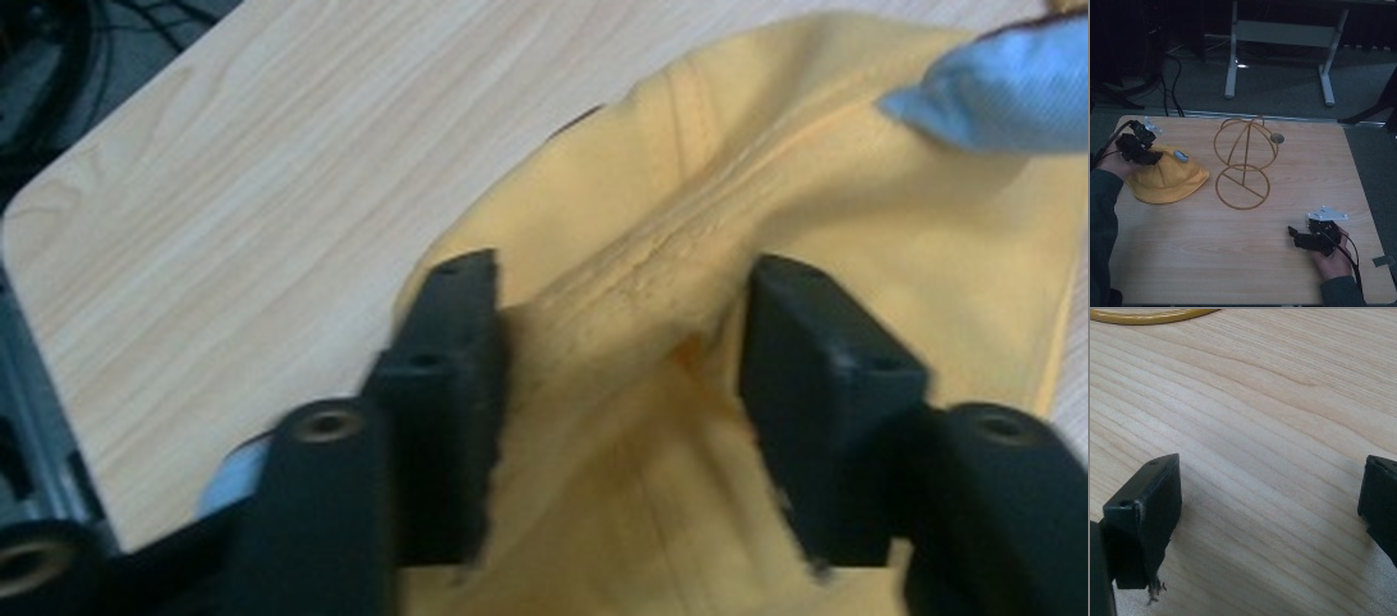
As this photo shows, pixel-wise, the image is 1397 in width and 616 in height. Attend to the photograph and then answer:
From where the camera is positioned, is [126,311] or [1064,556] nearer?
[1064,556]

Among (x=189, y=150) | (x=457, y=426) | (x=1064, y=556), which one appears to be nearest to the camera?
(x=1064, y=556)

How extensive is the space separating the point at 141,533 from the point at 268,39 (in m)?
0.208

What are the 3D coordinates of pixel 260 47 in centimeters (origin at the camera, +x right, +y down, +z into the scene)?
(-12.5, -11.5, 30.7)

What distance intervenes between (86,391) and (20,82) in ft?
4.077

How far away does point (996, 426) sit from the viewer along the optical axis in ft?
0.225

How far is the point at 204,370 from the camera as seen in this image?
0.898 feet

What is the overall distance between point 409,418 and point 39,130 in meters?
1.409

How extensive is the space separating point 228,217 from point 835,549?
273mm

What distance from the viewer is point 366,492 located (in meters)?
0.062

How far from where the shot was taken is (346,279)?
266 mm

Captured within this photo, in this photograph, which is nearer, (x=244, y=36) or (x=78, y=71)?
(x=244, y=36)

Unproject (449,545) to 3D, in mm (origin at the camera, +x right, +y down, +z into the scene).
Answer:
(-11, 27, 80)

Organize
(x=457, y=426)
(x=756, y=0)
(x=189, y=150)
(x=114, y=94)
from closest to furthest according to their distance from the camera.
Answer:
(x=457, y=426)
(x=756, y=0)
(x=189, y=150)
(x=114, y=94)

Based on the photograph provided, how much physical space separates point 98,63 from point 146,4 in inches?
5.14

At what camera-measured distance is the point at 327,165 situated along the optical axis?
0.281 m

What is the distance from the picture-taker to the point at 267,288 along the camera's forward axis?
275 millimetres

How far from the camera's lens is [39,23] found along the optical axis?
1.217m

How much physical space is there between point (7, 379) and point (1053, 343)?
4.285ft

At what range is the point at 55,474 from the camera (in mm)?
1014

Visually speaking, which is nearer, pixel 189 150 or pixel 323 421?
pixel 323 421

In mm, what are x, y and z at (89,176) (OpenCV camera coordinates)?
(-204, -60, 315)

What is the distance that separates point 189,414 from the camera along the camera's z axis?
27.1cm
